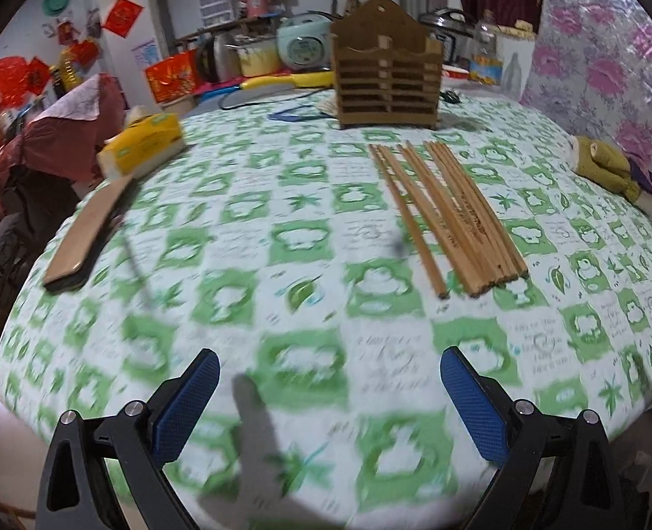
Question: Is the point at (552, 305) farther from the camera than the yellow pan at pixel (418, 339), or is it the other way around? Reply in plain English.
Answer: I can't tell, because I don't see any yellow pan.

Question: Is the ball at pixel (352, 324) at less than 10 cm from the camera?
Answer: No ball in view, so I can't say.

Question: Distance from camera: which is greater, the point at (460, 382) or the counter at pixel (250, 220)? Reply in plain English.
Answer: the counter at pixel (250, 220)

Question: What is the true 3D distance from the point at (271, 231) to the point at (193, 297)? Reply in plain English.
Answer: Best guess: 7.4 cm.

